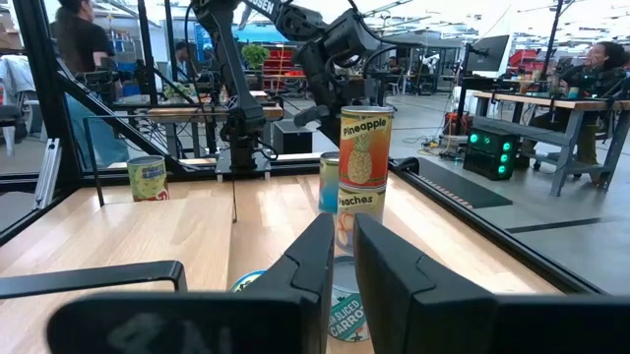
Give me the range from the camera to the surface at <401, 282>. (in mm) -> Looks like 63 millimetres.
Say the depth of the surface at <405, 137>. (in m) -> I'd say 4.279 metres.
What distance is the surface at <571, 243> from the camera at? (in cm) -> The camera is 201.1 centimetres from the surface at <571, 243>.
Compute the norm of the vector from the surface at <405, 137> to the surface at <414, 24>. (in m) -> About 1.466 metres apart.
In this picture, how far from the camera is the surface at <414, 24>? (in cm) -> Roughly 410.4 centimetres.
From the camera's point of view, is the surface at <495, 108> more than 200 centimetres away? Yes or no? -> yes
